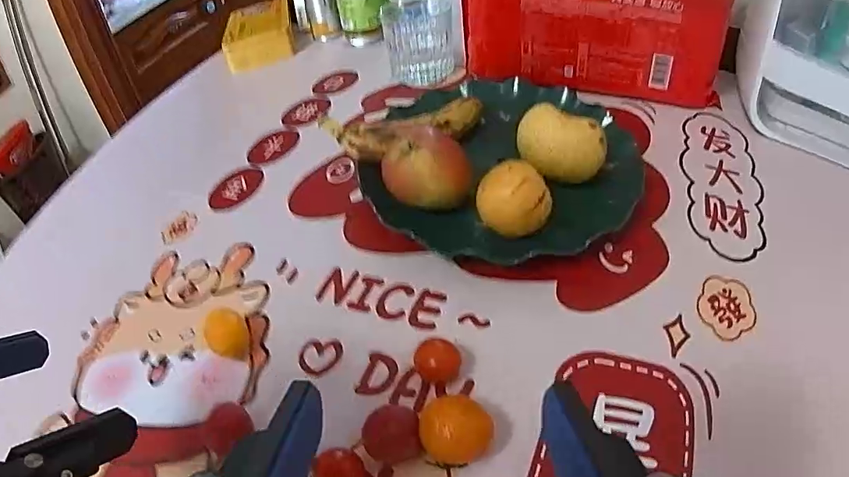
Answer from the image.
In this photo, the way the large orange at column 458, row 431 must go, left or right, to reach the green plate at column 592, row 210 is right.
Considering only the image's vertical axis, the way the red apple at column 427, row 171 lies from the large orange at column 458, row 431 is up.
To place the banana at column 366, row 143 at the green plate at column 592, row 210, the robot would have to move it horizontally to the right in the image.
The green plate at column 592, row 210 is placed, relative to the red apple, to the right in this shot.
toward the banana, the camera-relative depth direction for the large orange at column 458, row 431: farther
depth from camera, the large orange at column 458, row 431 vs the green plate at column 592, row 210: closer
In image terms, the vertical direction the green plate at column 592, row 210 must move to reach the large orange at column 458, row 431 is down.
